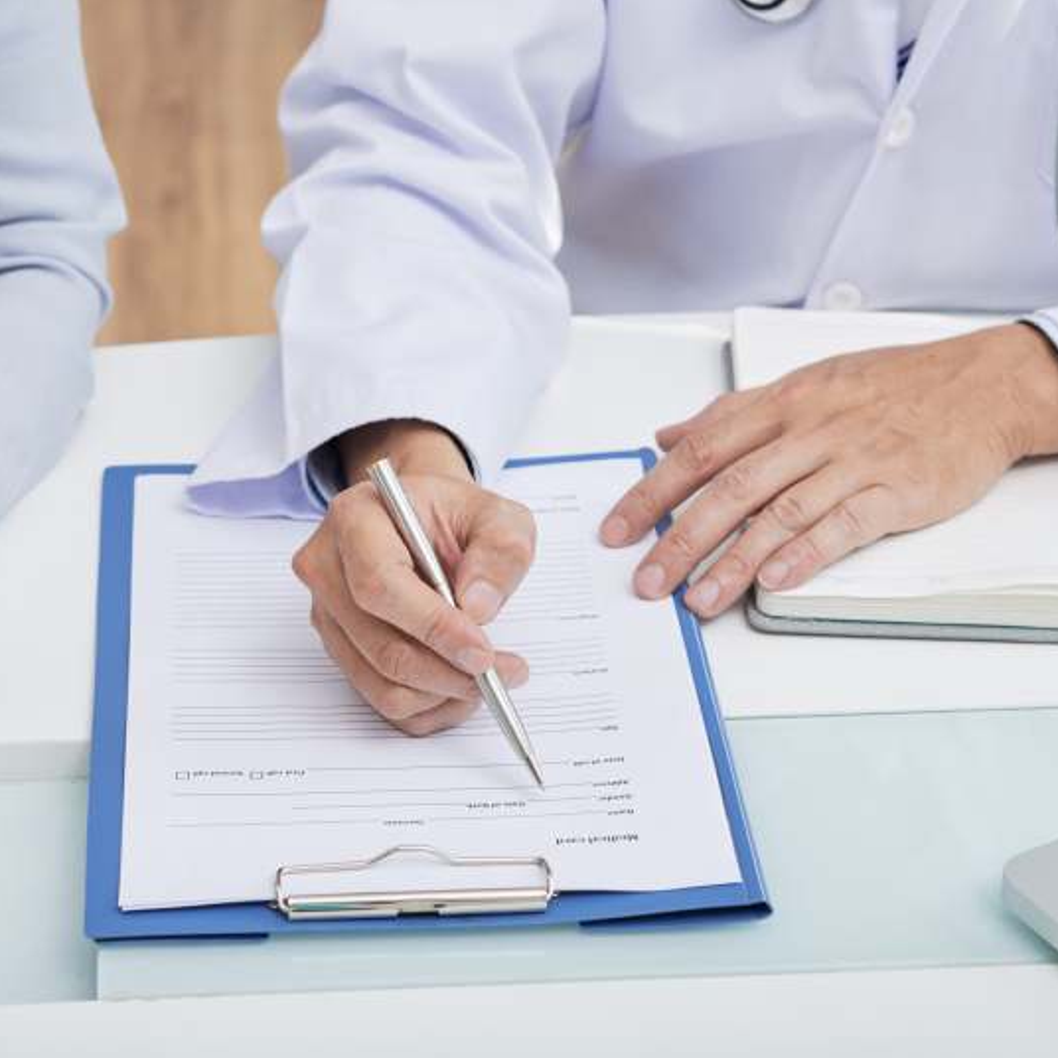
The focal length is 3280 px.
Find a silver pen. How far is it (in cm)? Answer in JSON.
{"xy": [445, 591], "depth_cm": 120.3}
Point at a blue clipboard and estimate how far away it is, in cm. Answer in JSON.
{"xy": [261, 912], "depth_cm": 111.5}
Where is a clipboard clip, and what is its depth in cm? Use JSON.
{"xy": [413, 899], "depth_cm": 111.1}
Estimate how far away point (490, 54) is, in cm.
148.8
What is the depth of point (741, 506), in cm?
129.5
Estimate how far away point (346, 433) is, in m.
1.361
